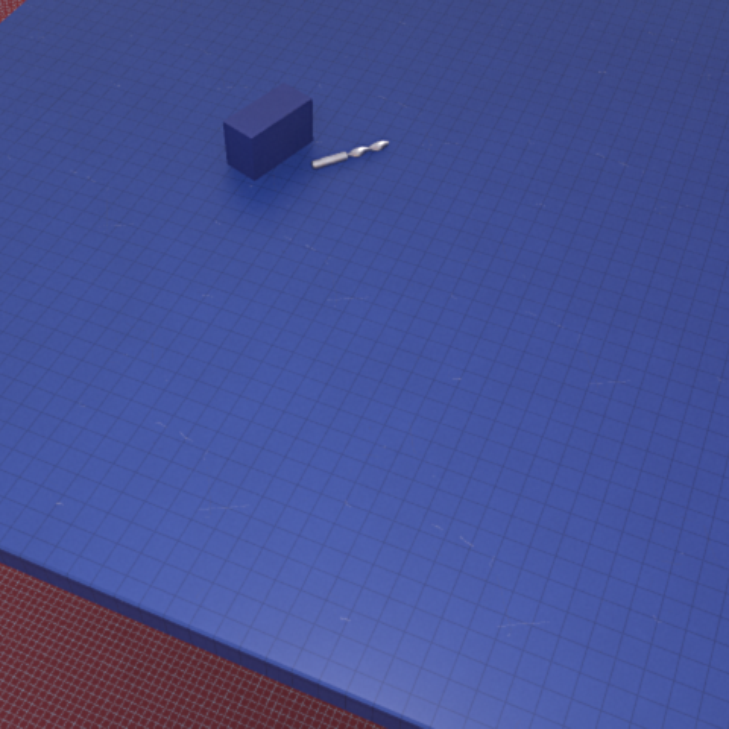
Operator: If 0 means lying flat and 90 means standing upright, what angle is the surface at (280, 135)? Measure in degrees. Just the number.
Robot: 90
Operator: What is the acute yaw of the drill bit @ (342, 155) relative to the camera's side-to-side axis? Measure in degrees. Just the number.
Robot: 26
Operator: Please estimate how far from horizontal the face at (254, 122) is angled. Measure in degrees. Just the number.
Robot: 0
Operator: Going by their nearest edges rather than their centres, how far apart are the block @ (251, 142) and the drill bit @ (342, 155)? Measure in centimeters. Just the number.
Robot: 2.5
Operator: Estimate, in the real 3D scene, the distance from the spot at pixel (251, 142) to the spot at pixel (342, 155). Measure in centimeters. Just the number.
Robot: 9.8
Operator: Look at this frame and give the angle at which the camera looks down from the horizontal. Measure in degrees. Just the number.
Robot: 50
